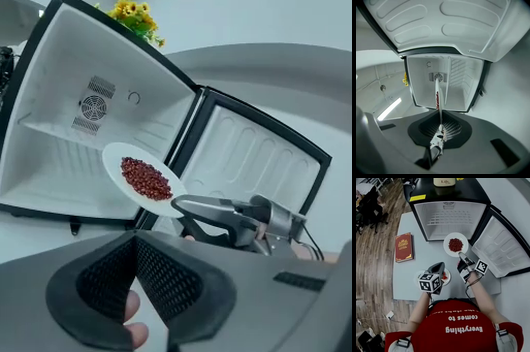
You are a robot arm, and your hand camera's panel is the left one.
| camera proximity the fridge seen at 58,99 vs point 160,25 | The fridge seen at 58,99. |
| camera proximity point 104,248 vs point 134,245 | Point 104,248. |
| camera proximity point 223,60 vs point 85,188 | Point 85,188. |
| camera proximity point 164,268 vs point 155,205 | Point 164,268. |
